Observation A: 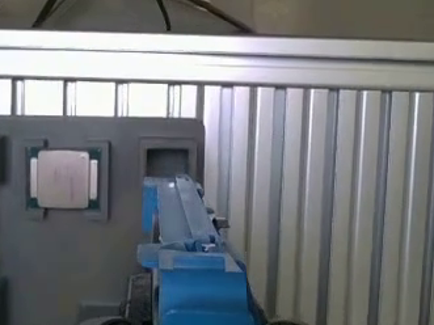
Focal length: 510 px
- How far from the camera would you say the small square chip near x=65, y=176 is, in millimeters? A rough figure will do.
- roughly 360 mm
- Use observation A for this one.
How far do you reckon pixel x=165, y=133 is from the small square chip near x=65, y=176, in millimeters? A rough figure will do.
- roughly 80 mm
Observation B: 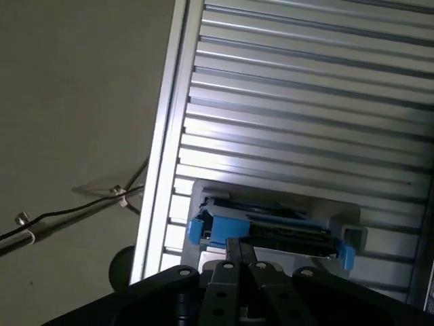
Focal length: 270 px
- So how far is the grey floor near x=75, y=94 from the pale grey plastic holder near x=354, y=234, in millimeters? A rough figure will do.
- roughly 1230 mm
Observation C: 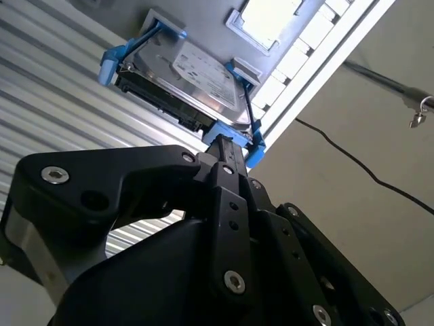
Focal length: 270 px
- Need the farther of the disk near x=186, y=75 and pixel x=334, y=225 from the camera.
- pixel x=334, y=225
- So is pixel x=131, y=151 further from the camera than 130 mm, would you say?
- no
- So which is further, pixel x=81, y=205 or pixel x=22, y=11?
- pixel x=22, y=11
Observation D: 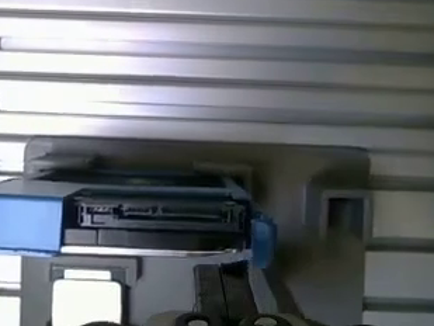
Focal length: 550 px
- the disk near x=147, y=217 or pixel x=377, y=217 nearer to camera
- the disk near x=147, y=217
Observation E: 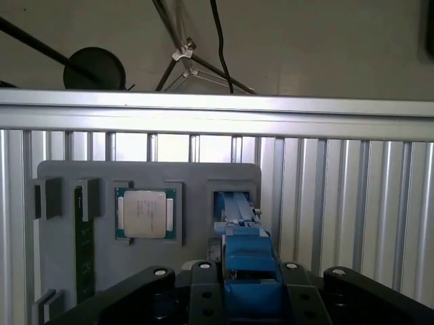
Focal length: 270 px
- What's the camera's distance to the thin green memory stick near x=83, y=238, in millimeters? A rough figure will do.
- roughly 231 mm
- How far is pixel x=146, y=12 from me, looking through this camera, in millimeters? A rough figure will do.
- roughly 1036 mm
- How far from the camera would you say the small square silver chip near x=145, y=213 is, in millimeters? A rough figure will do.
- roughly 230 mm
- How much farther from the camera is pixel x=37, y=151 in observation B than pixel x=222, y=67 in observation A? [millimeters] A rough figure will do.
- 783 mm
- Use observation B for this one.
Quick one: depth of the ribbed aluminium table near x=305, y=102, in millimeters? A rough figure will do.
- roughly 339 mm
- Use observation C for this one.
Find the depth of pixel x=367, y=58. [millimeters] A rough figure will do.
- roughly 1084 mm
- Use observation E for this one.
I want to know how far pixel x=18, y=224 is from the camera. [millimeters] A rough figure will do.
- roughly 254 mm
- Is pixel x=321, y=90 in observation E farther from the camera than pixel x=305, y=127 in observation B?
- yes
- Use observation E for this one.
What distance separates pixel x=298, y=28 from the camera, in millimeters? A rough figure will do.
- roughly 1040 mm
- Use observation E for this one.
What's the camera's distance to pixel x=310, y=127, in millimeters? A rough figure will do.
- roughly 247 mm
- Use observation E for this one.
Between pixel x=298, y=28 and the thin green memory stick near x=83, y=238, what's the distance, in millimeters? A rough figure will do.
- roughly 1098 mm
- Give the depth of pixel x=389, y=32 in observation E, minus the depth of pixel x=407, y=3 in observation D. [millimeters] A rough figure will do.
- 695 mm
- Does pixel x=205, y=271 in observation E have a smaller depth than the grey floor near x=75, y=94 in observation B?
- yes
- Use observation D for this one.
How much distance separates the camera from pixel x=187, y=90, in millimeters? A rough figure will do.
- roughly 347 mm
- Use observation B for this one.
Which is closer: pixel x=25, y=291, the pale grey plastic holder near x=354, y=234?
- the pale grey plastic holder near x=354, y=234
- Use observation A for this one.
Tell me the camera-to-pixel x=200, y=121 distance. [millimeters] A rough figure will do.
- roughly 385 mm
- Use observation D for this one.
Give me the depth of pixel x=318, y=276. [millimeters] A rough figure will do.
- roughly 359 mm
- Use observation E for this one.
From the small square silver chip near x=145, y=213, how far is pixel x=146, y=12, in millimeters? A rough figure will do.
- roughly 1054 mm
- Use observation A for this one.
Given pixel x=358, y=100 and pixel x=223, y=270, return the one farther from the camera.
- pixel x=358, y=100
